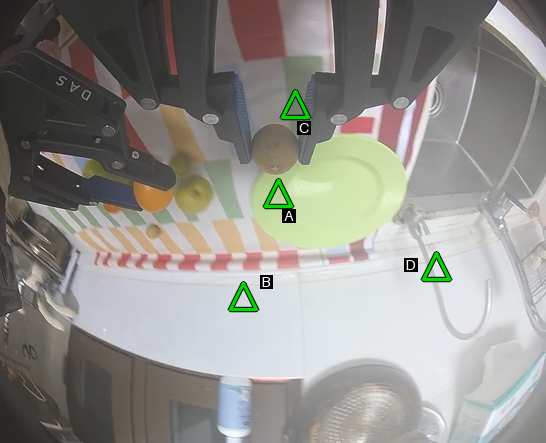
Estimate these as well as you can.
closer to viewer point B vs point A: point A
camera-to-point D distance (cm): 35
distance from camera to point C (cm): 19
